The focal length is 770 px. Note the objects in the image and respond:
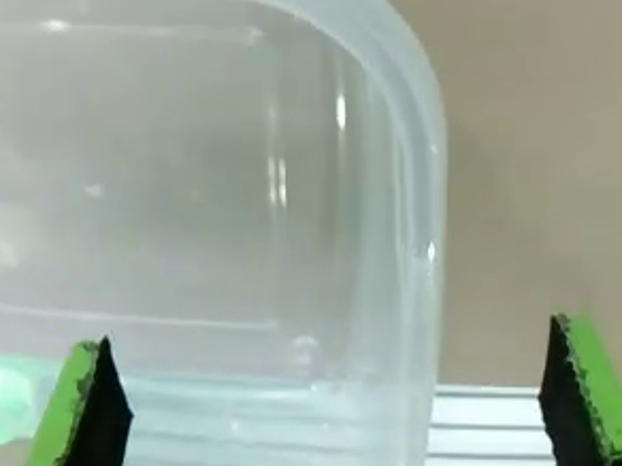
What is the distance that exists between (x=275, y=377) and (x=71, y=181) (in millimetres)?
107

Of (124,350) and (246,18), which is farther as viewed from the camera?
(124,350)

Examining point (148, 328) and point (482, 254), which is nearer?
point (482, 254)

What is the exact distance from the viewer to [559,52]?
8.33 inches

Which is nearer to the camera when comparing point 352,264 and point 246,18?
point 246,18

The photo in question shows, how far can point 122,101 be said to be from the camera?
0.777 feet

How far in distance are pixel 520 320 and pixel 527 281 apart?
0.02 meters

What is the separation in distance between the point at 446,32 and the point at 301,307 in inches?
4.38

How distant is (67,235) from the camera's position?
10.59 inches

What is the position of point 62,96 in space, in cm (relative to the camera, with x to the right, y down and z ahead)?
(-8.0, -4.3, 23.8)

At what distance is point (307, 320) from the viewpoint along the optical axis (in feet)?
0.91

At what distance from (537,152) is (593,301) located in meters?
0.06

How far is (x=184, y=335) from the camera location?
0.29 metres

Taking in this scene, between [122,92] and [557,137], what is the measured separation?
0.14 meters

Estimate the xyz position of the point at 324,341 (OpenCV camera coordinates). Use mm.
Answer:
(5, 40, 281)

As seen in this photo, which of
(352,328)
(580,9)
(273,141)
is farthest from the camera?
(352,328)

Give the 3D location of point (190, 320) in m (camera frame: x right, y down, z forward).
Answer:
(-0.044, 0.033, 0.284)

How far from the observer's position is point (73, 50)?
0.23 meters

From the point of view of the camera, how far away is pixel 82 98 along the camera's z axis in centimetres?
23.8

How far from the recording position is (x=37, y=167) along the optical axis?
0.25m

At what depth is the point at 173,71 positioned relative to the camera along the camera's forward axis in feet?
0.75

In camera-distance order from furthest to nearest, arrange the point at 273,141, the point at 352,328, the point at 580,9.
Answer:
the point at 352,328 > the point at 273,141 > the point at 580,9

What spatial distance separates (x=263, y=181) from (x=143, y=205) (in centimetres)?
4.3
